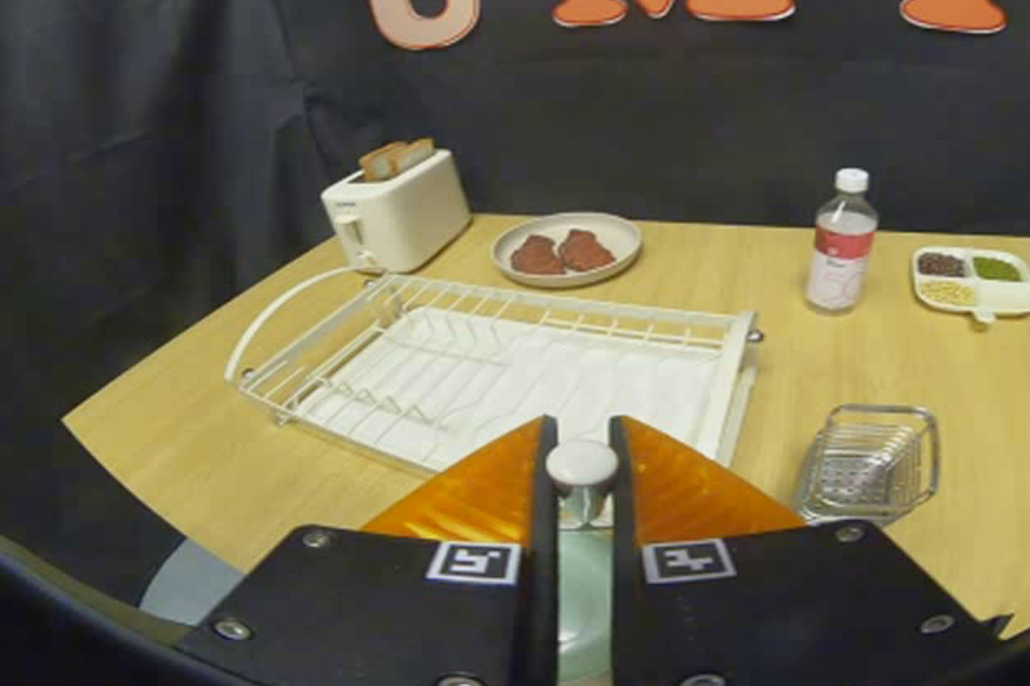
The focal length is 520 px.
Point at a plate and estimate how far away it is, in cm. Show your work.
Pixel: (614, 232)
Opposite edges: (496, 264), (640, 236)
Apparent span = sqrt((640 - 496)^2 + (264 - 236)^2) = 147 px
True span ≈ 20.7 cm
Distance = focal length * true span / apparent span = 520 * 20.7 / 147 = 73.2 cm
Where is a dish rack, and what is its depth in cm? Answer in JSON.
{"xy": [440, 361], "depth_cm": 54.7}
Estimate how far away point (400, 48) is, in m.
0.840
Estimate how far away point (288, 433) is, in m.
0.460
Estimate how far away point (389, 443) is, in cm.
44.5
